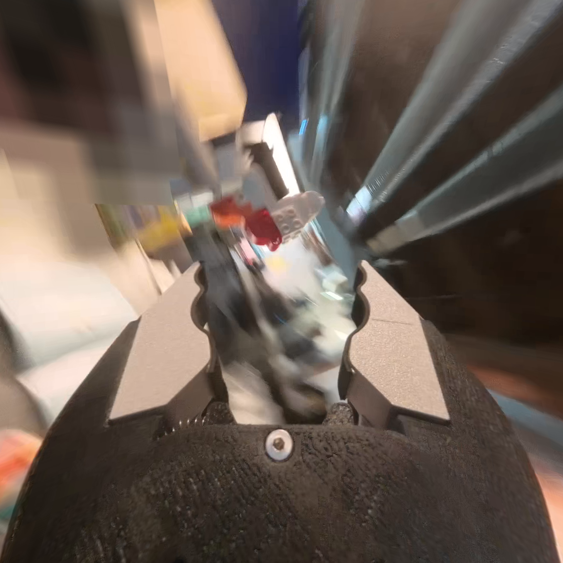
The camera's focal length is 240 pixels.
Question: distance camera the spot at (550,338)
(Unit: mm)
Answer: That's 2480 mm.

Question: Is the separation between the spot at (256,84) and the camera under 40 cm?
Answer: No.

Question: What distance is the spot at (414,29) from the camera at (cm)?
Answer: Around 226.3 cm.

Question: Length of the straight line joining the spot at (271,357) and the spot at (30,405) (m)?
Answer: The distance is about 2.503 m.

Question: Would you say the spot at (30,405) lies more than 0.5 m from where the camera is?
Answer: No.

